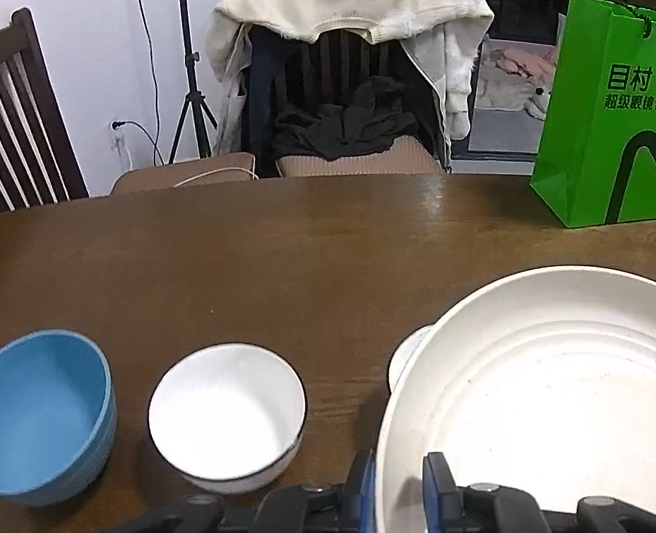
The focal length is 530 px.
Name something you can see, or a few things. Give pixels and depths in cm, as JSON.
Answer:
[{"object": "blue bowl", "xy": [33, 418], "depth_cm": 40.2}, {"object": "large cream plate", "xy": [604, 415], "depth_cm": 18.4}, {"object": "white bowl", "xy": [227, 418], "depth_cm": 40.0}, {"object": "green paper bag", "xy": [621, 118], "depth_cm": 52.3}]

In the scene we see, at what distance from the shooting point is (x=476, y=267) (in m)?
0.55

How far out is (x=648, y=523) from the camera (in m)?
0.07

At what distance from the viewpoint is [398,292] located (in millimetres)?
529

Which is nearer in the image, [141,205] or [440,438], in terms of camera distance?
[440,438]

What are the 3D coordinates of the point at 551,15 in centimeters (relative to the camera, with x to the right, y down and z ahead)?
(154.0, -190.1, 331.4)

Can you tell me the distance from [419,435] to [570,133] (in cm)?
52.4

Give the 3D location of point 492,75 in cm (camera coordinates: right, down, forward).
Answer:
(95.7, -119.2, 296.9)

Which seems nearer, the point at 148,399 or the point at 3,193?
the point at 148,399

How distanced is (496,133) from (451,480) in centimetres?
257.6

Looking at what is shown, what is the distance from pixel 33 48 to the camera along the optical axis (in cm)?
96.8

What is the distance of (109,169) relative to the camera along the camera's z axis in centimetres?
155.5

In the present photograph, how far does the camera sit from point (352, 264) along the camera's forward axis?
56.5 centimetres

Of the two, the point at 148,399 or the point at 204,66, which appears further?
the point at 204,66

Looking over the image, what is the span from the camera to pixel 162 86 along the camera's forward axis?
166.7cm

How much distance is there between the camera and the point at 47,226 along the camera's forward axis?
66.4 cm

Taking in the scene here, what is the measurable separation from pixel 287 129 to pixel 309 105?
11.5cm

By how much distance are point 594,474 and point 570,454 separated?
0.01 m
